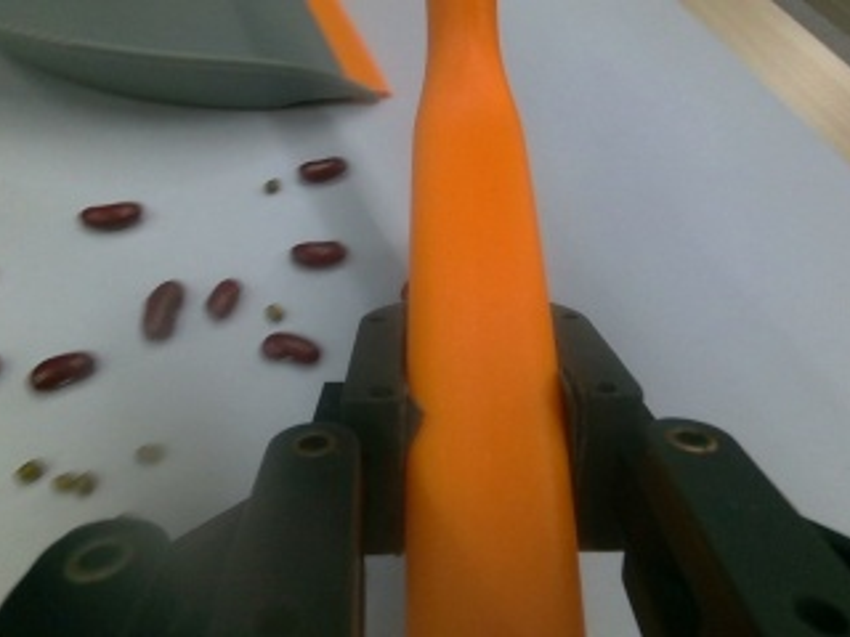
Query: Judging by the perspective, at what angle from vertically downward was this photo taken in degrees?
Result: 32
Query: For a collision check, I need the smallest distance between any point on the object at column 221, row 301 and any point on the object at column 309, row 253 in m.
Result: 0.017
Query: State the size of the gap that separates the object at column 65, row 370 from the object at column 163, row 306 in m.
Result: 0.013
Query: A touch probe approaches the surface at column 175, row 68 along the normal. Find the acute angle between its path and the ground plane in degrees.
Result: 20
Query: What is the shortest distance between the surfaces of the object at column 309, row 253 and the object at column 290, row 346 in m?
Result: 0.024
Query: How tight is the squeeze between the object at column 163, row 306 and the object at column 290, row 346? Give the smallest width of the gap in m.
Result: 0.024
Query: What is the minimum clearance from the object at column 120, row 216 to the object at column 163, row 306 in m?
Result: 0.025
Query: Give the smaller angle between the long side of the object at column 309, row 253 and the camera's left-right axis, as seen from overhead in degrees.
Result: 7
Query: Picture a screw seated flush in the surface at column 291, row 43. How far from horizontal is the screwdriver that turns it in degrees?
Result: 83
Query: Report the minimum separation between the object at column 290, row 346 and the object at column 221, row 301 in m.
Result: 0.014
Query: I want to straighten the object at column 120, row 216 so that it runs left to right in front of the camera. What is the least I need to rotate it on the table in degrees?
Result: 15
